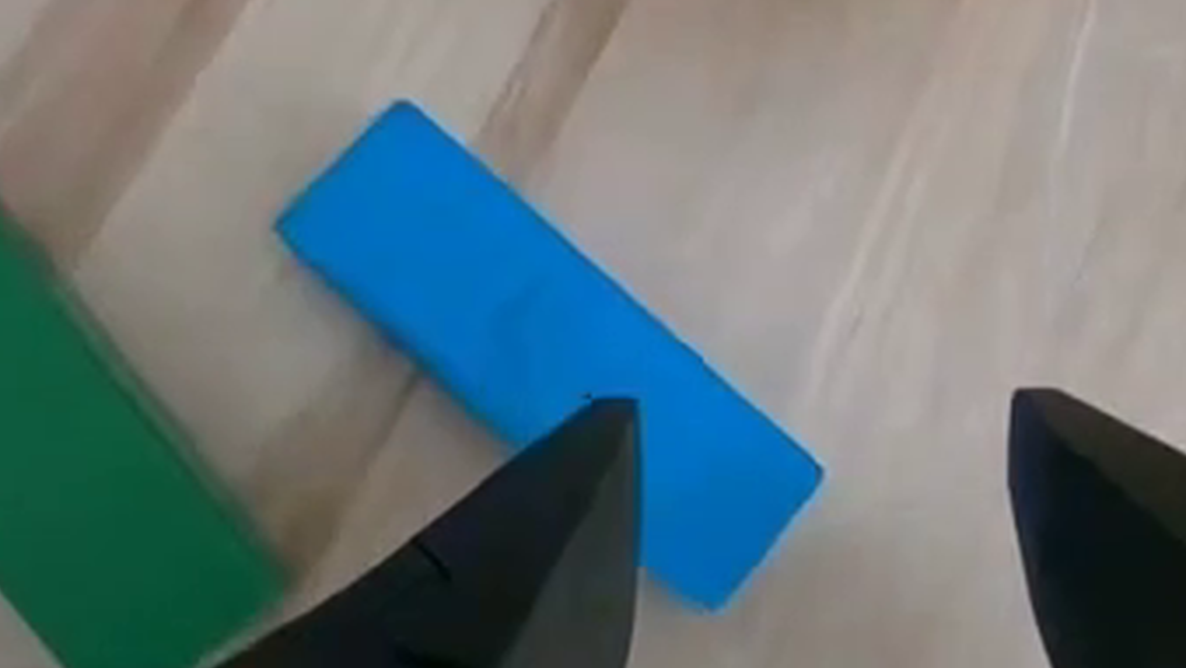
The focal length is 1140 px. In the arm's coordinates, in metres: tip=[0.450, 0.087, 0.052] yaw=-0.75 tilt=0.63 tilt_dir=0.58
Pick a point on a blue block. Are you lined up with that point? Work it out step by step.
Blue block: pixel (547, 347)
Where the gripper would land if lowered straight down: (737, 467)
Offset right in the picture ≈ -0.026 m
Offset up in the picture ≈ 0.014 m
Picture right, in the arm's axes = (cos(yaw), sin(yaw)) = (cos(-0.75), sin(-0.75)) = (0.732, -0.682)
Picture up, in the arm's axes = (-sin(yaw), cos(yaw)) = (0.682, 0.732)
Move = offset right × picture right + offset up × picture up = -0.026 × (0.732, -0.682) + 0.014 × (0.682, 0.732) = (-0.009, 0.028) m
Goal = tip + move = (0.450, 0.087) + (-0.009, 0.028) = (0.441, 0.115) m
Distance to move = √((-0.009)² + 0.028²) = 0.029 m
Lined up (within 0.02 m)? 0.029 ≥ 0.02, so no
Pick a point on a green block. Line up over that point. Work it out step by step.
Green block: pixel (8, 403)
Where the gripper would land if lowered straight down: (737, 467)
Offset right in the picture ≈ -0.088 m
Offset up in the picture ≈ 0.006 m
Picture right, in the arm's axes = (cos(yaw), sin(yaw)) = (cos(-0.75), sin(-0.75)) = (0.732, -0.682)
Picture up, in the arm's axes = (-sin(yaw), cos(yaw)) = (0.682, 0.732)
Move = offset right × picture right + offset up × picture up = -0.088 × (0.732, -0.682) + 0.006 × (0.682, 0.732) = (-0.060, 0.064) m
Goal = tip + move = (0.450, 0.087) + (-0.060, 0.064) = (0.390, 0.151) m
Distance to move = √((-0.060)² + 0.064²) = 0.088 m
Lined up already (within 0.02 m)? 0.088 ≥ 0.02, so no
